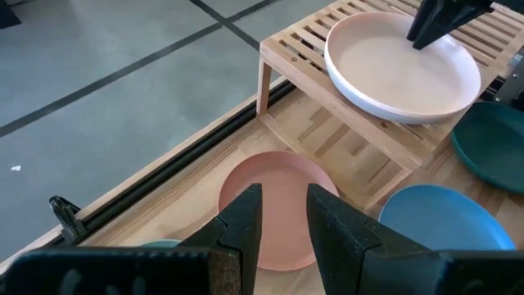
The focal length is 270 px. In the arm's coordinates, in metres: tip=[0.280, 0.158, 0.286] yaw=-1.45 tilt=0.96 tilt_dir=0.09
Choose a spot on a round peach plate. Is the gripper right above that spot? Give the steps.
Round peach plate: at (282, 170)
Spot straight below the gripper: (261, 292)
Error right in the image ≈ 0.034 m
Error up in the image ≈ 0.184 m
Image right, in the arm's axes = (cos(yaw), sin(yaw)) = (cos(-1.45), sin(-1.45)) = (0.121, -0.993)
Image up, in the arm's axes = (-sin(yaw), cos(yaw)) = (0.993, 0.121)
Move = error right × image right + error up × image up = 0.034 × (0.121, -0.993) + 0.184 × (0.993, 0.121) = (0.187, -0.011) m
Goal = tip + move = (0.280, 0.158) + (0.187, -0.011) = (0.467, 0.147) m
Length of the move = √(0.187² + (-0.011)²) = 0.187 m
Lined up (within 0.02 m)? 0.187 ≥ 0.02, so no
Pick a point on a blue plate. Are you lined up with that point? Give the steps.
Blue plate: at (428, 212)
Spot straight below the gripper: (261, 292)
Error right in the image ≈ 0.268 m
Error up in the image ≈ 0.115 m
Image right, in the arm's axes = (cos(yaw), sin(yaw)) = (cos(-1.45), sin(-1.45)) = (0.121, -0.993)
Image up, in the arm's axes = (-sin(yaw), cos(yaw)) = (0.993, 0.121)
Move = error right × image right + error up × image up = 0.268 × (0.121, -0.993) + 0.115 × (0.993, 0.121) = (0.147, -0.252) m
Goal = tip + move = (0.280, 0.158) + (0.147, -0.252) = (0.427, -0.094) m
Length of the move = √(0.147² + (-0.252)²) = 0.292 m
Lined up (within 0.02 m)? 0.292 ≥ 0.02, so no
